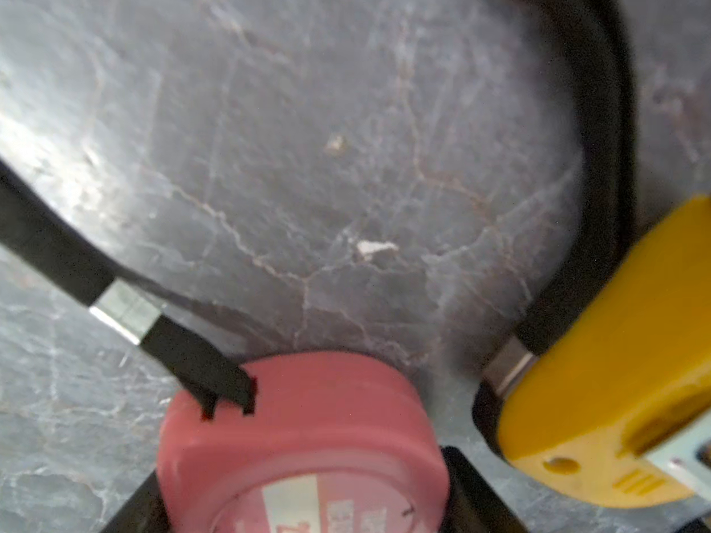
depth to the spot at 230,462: 6 centimeters
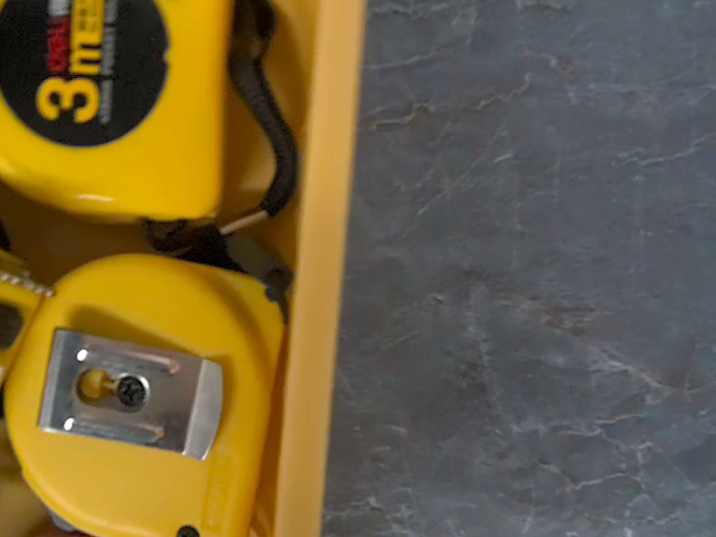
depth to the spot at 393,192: 16 centimeters
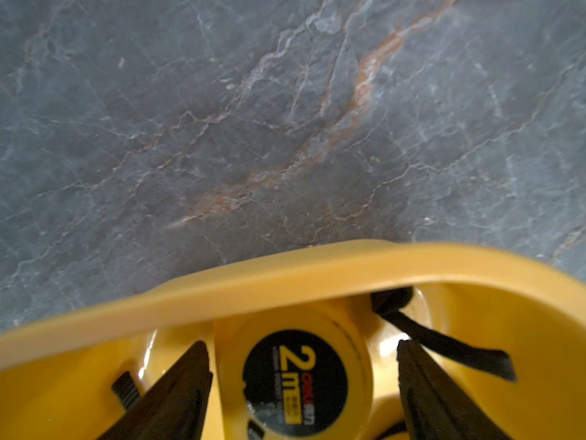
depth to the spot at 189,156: 10 centimeters
